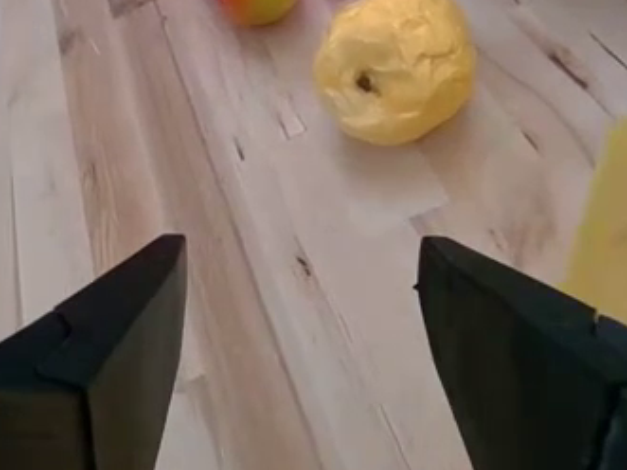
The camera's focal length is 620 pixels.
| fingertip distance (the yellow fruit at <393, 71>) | 16.9 cm |
